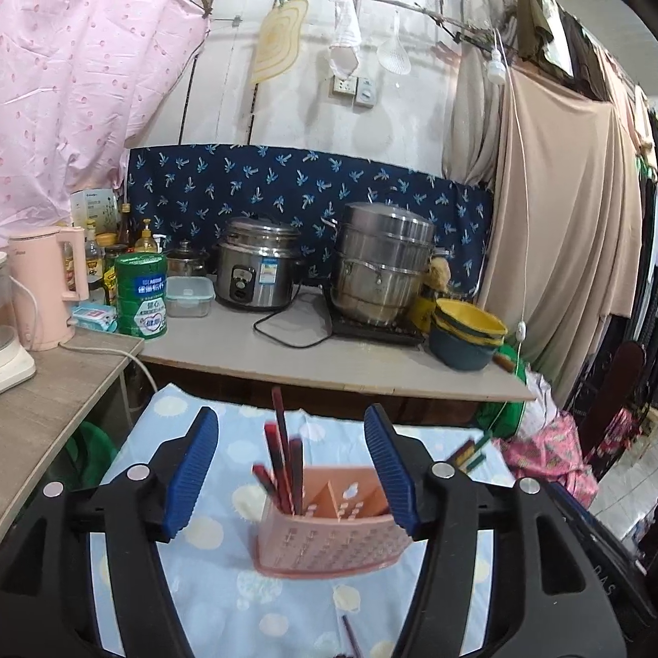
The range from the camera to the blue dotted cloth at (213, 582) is 9.8 inches.
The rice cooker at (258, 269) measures 9.2 inches across.
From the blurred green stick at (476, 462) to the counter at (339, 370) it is 19.0 inches.
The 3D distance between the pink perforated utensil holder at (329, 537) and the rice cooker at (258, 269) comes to 28.5 inches.
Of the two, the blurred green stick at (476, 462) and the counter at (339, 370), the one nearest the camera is the blurred green stick.
